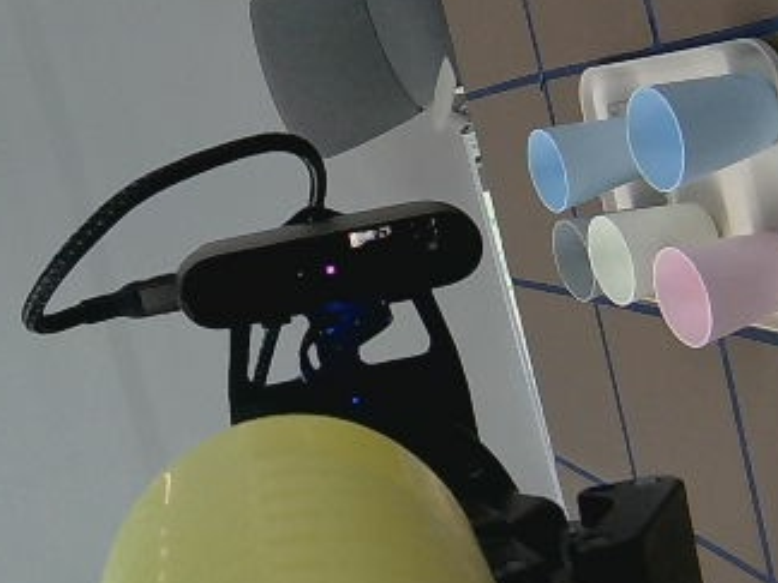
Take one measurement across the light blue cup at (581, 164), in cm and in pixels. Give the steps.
Physical size ≈ 6.5 cm
Endpoints: (570, 125), (590, 197)
Size in pixels = sqrt((590 - 570)^2 + (197 - 125)^2) = 75 px
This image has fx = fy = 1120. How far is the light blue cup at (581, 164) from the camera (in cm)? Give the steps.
Distance from the camera = focal length * physical size / size in pixels = 1120 * 6.5 / 75 = 97.1 cm
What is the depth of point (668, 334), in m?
1.045
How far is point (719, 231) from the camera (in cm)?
90.0
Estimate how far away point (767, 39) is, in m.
0.778
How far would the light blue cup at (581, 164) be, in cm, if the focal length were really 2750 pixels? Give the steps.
Distance from the camera = focal length * physical size / size in pixels = 2750 * 6.5 / 75 = 238.3 cm
